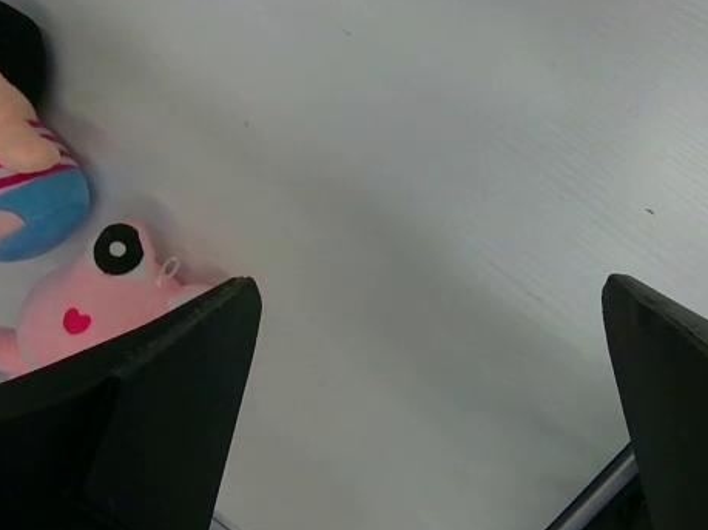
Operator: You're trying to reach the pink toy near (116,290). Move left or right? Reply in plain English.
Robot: The lateral correction needed for the pink toy near (116,290) is to the left.
